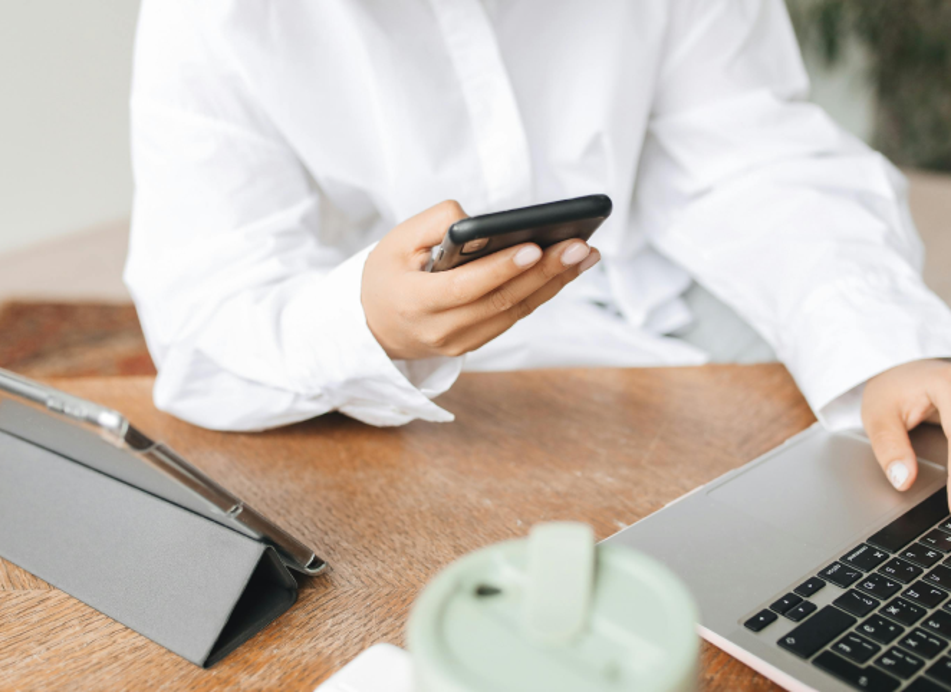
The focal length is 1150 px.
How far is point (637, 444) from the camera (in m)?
0.826
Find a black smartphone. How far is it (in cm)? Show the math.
Pixel: (519, 230)
Edge pixels: (433, 251), (609, 207)
Size in the image = sqrt((609 - 433)^2 + (251 - 207)^2) = 181 px
Real size: about 10.5 cm
Depth = focal length * real size / size in the image = 1150 * 10.5 / 181 = 66.7 cm
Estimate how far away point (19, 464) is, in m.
0.724
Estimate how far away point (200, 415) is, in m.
0.875
